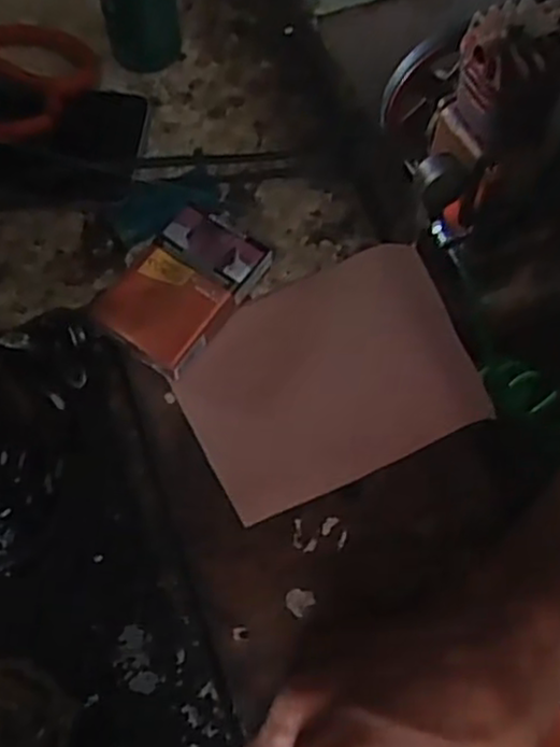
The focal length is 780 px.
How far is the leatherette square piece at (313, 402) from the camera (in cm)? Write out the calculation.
Edge pixels: (195, 437), (450, 319)
Actual size ≈ 14.3 cm
Apparent size = sqrt((450 - 195)^2 + (437 - 319)^2) = 281 px
Depth = focal length * actual size / apparent size = 780 * 14.3 / 281 = 39.7 cm
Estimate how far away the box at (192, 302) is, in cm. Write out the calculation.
Edge pixels: (236, 230), (128, 345)
Actual size ≈ 8.1 cm
Apparent size = sqrt((236 - 128)^2 + (345 - 230)^2) = 158 px
Depth = focal length * actual size / apparent size = 780 * 8.1 / 158 = 40.0 cm
